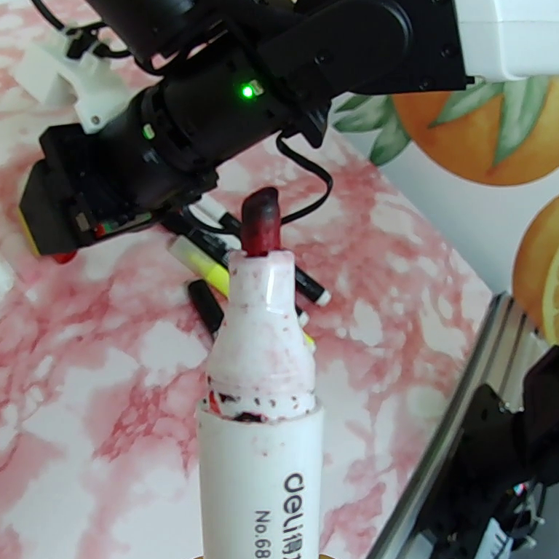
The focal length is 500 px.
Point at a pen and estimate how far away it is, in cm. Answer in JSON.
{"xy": [259, 414], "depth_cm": 5.5}
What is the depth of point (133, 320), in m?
0.325
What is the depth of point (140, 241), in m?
0.361
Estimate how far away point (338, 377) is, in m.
0.388
